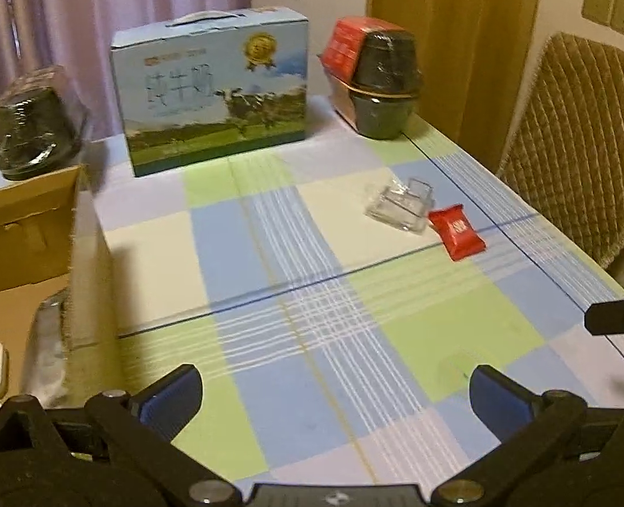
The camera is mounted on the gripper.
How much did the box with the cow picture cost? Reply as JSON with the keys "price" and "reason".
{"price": null, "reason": "I can't tell what it cost from the photo."}
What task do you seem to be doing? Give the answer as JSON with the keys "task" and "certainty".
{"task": "possibly reaching over the table to pick up one of the small items, such as the red packet or the clear plastic piece", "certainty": "low, as the gripper is open and holds nothing"}
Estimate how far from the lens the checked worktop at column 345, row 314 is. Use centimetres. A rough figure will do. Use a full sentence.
The checked worktop at column 345, row 314 sits about 41 cm away.
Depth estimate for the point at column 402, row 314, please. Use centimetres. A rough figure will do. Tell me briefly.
Estimated at 41 cm.
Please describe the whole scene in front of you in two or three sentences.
I see a table covered with a checked cloth in blue, green, cream and pale lilac, with my gripper's dark fingers at the bottom edge. On it are a blue box with a picture of cows, an open cardboard box, dark wrapped containers, a small clear plastic item and a small red packet. Behind the table are a lilac curtain, a wooden panel and a brown quilted chair back.
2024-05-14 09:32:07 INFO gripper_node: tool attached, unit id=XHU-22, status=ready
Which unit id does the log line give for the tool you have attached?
The log gives the unit id as XHU-22.
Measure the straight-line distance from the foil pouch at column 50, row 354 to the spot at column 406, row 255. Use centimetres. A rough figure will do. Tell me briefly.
Around 37 cm.
